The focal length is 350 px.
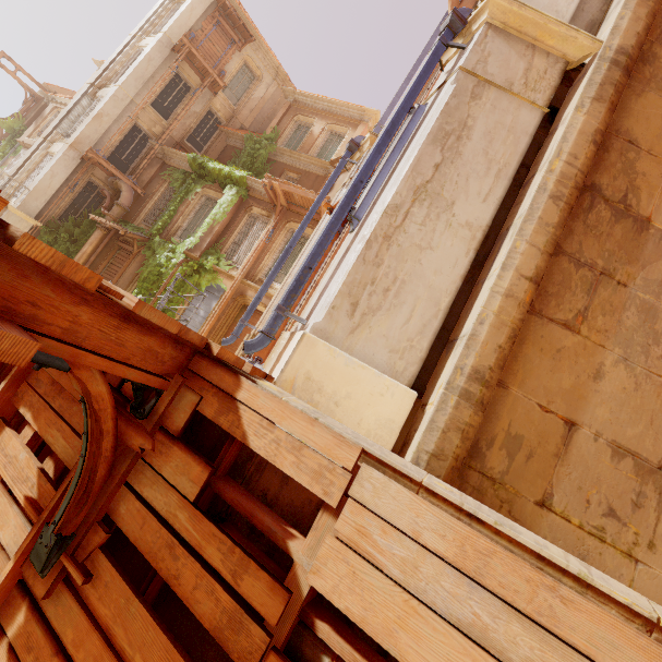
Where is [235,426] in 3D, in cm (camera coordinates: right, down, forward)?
(-57, 57, 207)

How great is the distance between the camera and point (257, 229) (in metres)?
15.9

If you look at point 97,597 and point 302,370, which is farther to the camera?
point 302,370

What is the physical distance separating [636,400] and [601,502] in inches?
33.7

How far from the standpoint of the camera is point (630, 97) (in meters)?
3.43

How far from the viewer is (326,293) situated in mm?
3170

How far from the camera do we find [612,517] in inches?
105

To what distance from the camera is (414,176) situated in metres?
3.35

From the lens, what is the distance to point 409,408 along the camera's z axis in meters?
2.88

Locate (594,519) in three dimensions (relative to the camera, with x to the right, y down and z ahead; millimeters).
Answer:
(1971, 1406, 2650)

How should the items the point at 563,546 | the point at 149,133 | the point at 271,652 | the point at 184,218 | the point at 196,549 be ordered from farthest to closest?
the point at 149,133 → the point at 184,218 → the point at 563,546 → the point at 196,549 → the point at 271,652

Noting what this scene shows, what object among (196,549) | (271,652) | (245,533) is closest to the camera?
(271,652)

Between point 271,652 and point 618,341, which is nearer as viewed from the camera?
point 271,652

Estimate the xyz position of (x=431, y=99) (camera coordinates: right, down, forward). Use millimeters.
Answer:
(1151, -2654, 3985)

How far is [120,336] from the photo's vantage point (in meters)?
1.87

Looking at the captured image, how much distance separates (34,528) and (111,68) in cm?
2435

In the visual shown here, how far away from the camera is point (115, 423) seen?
2.03 meters

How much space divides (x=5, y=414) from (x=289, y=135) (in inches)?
858

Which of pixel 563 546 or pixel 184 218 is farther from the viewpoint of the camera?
pixel 184 218

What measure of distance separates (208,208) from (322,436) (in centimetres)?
1771

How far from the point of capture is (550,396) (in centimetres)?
280

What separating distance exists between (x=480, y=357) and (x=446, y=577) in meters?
1.60

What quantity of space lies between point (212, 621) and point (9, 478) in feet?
5.97
